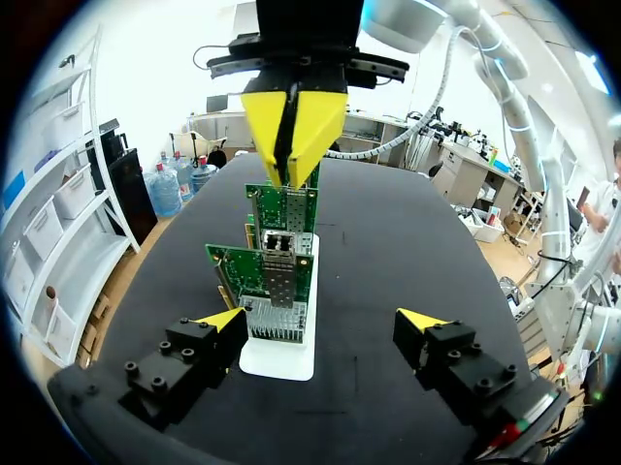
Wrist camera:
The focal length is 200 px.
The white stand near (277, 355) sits 19.3 centimetres from the camera.
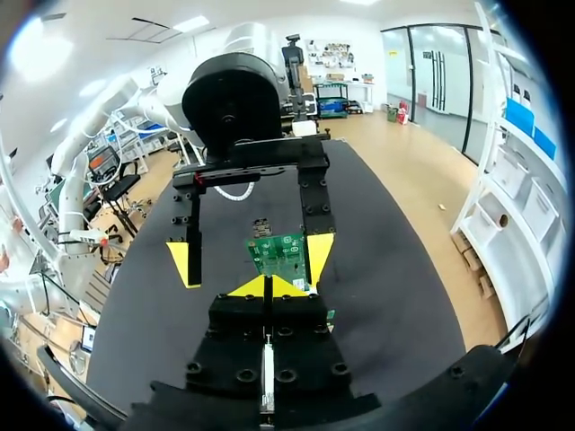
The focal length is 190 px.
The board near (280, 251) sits 17.9 centimetres from the camera.
